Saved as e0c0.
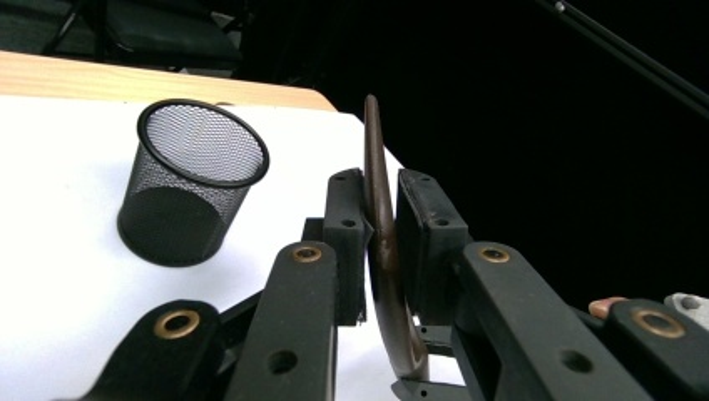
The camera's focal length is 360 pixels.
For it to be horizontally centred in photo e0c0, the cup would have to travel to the right.
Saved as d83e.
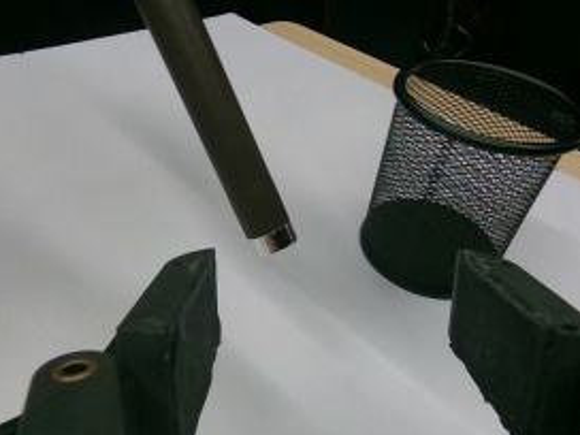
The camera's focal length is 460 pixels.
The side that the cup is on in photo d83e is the right.
